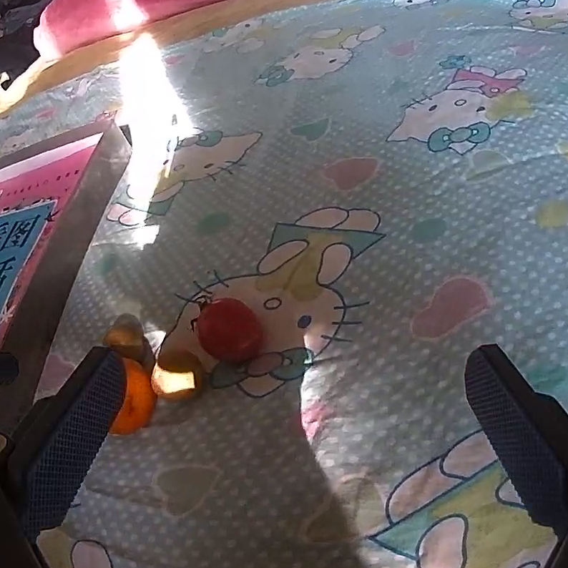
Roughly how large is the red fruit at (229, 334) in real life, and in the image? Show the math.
Real size ≈ 3.2 cm
Edge pixels: (218, 298), (239, 362)
Size in pixels = sqrt((239 - 218)^2 + (362 - 298)^2) = 67 px
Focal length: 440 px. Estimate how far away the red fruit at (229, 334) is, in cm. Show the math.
Distance from the camera = focal length * real size / size in pixels = 440 * 3.2 / 67 = 21.0 cm
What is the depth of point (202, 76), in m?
0.46
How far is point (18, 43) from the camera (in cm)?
149.0
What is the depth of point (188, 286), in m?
0.25
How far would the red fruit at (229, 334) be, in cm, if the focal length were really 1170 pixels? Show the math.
Distance from the camera = focal length * real size / size in pixels = 1170 * 3.2 / 67 = 55.9 cm
